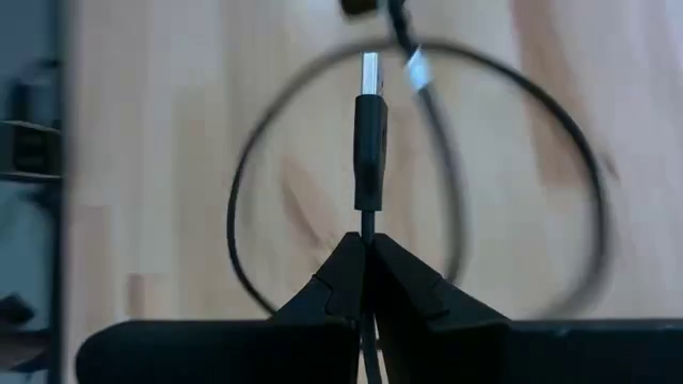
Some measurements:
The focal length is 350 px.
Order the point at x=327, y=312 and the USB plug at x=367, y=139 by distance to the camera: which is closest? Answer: Looks like the point at x=327, y=312.
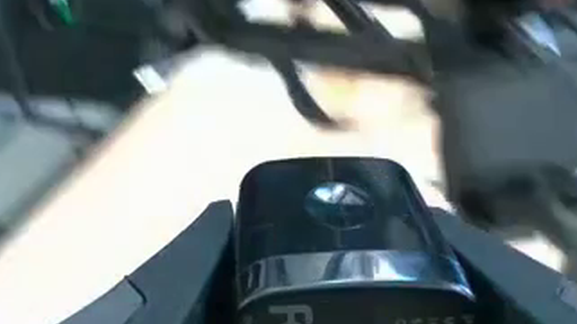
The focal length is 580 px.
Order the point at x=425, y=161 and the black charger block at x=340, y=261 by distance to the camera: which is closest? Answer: Looks like the black charger block at x=340, y=261.
